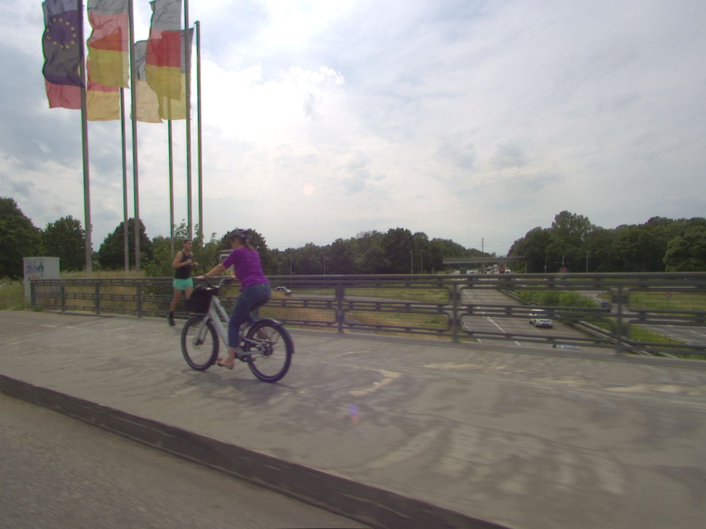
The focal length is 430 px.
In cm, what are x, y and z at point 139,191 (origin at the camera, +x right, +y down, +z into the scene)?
(-1395, -450, 2710)

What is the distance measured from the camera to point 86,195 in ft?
99.7

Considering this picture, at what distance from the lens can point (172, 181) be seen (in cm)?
3484

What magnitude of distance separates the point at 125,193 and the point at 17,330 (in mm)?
26991

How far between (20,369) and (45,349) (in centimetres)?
150

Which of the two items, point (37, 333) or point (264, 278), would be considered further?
point (37, 333)

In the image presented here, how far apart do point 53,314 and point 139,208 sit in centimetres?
1608

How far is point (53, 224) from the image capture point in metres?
70.3

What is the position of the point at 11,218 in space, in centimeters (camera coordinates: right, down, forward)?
(-5073, -654, 6053)

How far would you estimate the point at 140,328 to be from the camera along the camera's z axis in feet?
31.0

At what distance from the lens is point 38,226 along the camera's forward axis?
63.9 meters

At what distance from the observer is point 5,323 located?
11090 millimetres

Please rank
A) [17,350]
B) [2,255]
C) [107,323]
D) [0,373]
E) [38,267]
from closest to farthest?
[0,373] < [17,350] < [107,323] < [38,267] < [2,255]

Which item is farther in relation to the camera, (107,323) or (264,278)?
(107,323)

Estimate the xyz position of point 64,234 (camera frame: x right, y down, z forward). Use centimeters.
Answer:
(-4805, -479, 6849)

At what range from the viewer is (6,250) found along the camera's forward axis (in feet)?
193

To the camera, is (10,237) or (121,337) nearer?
(121,337)

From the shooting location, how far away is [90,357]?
21.5 ft

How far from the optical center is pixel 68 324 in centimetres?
1051

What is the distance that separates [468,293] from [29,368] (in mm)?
6572

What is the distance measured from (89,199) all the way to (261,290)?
28249 mm

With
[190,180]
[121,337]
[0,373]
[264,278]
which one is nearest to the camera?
[264,278]

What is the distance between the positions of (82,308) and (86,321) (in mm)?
2782
